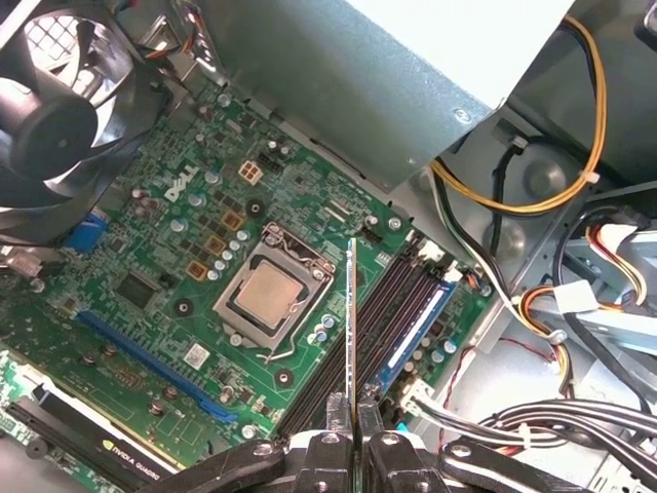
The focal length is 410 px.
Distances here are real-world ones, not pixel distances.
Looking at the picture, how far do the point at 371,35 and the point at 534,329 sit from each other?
0.196 m

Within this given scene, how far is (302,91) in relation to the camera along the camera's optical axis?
20.2cm

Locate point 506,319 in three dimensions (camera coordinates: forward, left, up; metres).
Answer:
(0.267, -0.118, -0.045)

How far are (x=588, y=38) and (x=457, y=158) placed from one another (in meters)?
0.101

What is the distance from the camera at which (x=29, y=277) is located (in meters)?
0.220

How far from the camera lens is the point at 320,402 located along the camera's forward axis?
0.248 metres

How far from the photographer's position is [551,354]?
0.902 feet

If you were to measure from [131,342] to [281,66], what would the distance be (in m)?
0.180

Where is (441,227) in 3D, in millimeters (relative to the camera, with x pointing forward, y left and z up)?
(270, -76, 16)

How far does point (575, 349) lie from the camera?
0.242 meters

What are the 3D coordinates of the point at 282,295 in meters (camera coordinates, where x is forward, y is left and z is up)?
(0.247, 0.027, -0.026)

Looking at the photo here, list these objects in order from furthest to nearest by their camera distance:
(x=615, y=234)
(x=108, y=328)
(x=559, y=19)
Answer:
(x=108, y=328)
(x=615, y=234)
(x=559, y=19)

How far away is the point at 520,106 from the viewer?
0.270 meters

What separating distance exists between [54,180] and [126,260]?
0.080 m

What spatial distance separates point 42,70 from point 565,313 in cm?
24.7

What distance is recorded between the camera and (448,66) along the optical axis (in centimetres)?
11.8

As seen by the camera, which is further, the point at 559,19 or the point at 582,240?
the point at 582,240

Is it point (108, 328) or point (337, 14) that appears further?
point (108, 328)

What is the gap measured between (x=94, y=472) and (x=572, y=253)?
32.9 cm

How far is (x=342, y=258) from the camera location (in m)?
0.256

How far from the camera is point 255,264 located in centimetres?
24.8

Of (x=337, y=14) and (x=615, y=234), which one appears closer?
(x=337, y=14)

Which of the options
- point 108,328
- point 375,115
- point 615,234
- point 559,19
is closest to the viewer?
point 559,19
